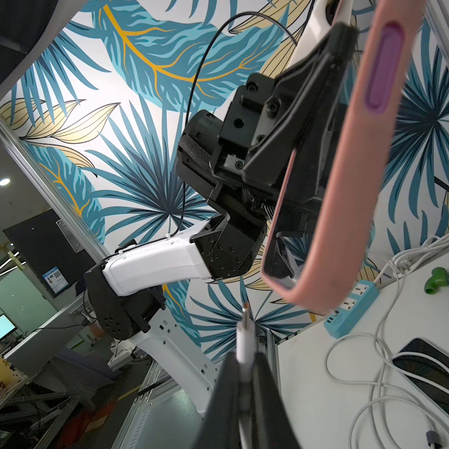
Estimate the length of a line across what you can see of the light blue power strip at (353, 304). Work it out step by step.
True size ≈ 16.5 cm
Edges: (330, 335), (371, 282)
Size in the image = √((371 − 330)² + (335 − 282)²) = 67 px
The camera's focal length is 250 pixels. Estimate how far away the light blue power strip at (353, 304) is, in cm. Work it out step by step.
Depth = focal length × true size / size in the image = 250 × 16.5 / 67 = 61.6 cm
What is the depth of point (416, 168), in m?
0.641
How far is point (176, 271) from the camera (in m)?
0.359
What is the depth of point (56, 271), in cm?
77.9
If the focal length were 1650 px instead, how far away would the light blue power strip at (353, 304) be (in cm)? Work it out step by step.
Depth = focal length × true size / size in the image = 1650 × 16.5 / 67 = 406.3 cm
